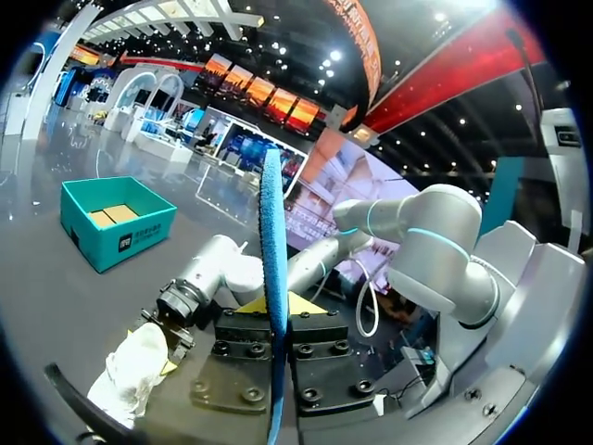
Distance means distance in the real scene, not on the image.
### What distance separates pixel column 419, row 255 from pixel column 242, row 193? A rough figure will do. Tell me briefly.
Looks like 18 feet.

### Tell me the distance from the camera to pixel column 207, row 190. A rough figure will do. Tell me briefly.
The camera is 14 feet from pixel column 207, row 190.

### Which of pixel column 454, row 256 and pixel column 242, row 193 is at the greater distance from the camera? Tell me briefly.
Pixel column 242, row 193, I'd say.

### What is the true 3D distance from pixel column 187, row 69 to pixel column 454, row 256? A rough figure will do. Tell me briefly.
The distance is about 27 feet.

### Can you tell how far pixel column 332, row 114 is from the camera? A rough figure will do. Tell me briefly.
Estimated at 21 feet.

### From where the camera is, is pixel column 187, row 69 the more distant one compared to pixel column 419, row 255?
Yes.

